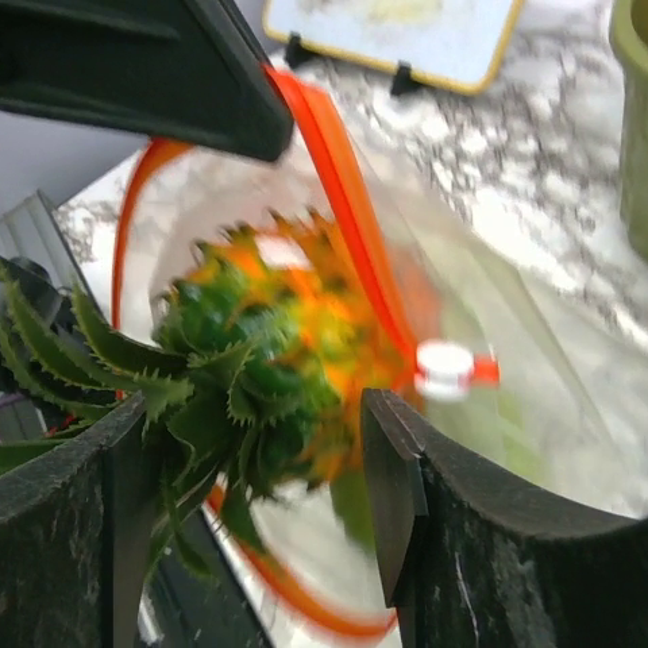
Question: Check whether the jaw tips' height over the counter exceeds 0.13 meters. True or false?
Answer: true

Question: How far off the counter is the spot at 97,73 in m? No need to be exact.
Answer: ~0.31 meters

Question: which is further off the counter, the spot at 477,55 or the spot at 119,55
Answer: the spot at 119,55

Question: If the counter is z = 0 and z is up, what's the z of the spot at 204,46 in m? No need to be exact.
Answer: ~0.31 meters

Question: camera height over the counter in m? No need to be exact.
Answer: ~0.38 meters

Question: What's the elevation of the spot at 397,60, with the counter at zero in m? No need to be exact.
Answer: ~0.03 meters

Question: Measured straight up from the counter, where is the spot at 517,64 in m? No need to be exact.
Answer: ~0.00 meters

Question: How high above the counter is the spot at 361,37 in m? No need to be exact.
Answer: ~0.04 meters

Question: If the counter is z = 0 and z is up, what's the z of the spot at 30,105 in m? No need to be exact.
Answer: ~0.32 meters

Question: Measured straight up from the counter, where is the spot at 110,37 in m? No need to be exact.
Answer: ~0.32 meters

